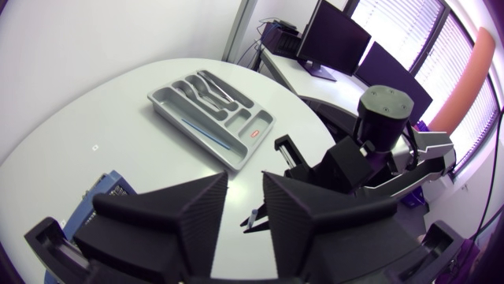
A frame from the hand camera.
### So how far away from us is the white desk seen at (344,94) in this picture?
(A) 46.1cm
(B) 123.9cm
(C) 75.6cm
(B)

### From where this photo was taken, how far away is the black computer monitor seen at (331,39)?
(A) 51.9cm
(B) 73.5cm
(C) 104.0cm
(C)

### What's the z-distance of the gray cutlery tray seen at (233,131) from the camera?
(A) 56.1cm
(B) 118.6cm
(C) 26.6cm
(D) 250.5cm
(A)

